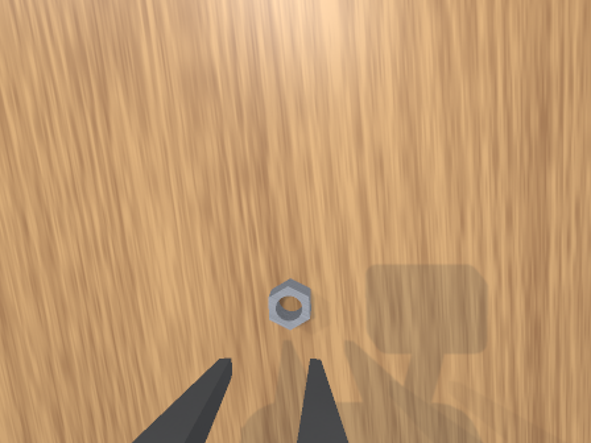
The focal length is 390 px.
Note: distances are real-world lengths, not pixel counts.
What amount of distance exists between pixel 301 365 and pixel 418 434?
0.239ft

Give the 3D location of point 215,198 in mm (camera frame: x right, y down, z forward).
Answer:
(-38, -12, 194)

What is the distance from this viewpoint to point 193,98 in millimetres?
184

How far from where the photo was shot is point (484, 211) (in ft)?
0.59

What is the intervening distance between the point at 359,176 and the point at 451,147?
0.149 ft

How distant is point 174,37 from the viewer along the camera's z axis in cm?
17.8

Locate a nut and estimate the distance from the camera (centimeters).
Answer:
(285,314), 19.9 centimeters

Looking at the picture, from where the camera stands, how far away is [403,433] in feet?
0.70

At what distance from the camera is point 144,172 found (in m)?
0.20

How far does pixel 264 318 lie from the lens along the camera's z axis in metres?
0.21

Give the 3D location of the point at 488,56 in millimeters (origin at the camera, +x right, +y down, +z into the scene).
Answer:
(87, -75, 165)

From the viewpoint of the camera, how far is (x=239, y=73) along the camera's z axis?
0.587ft

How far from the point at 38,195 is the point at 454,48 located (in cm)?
20.8

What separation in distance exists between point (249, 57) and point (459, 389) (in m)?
0.20

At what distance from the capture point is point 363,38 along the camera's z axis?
169 mm
